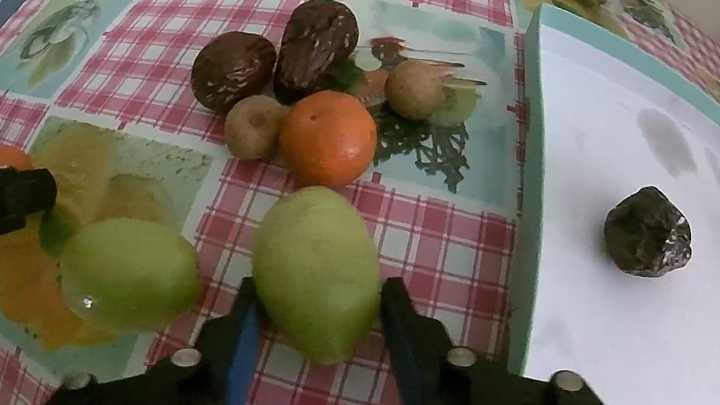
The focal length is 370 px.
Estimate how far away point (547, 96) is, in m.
0.158
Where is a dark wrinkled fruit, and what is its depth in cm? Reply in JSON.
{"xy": [321, 28], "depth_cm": 14.9}
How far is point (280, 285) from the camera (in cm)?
10.1
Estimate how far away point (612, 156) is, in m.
0.143
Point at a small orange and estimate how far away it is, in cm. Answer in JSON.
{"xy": [328, 134], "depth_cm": 12.2}
